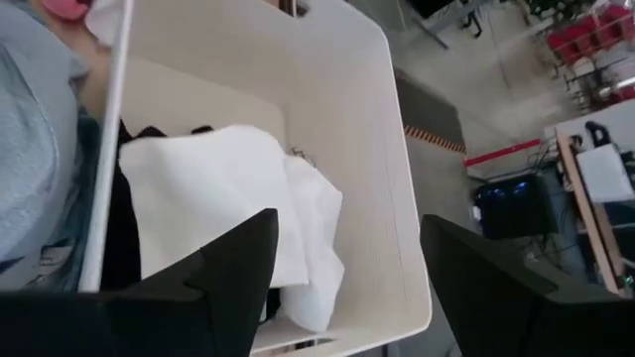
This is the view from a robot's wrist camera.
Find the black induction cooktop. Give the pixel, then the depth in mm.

No black induction cooktop in view, so I can't say.

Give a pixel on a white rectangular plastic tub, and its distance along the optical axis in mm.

(358, 109), 438 mm

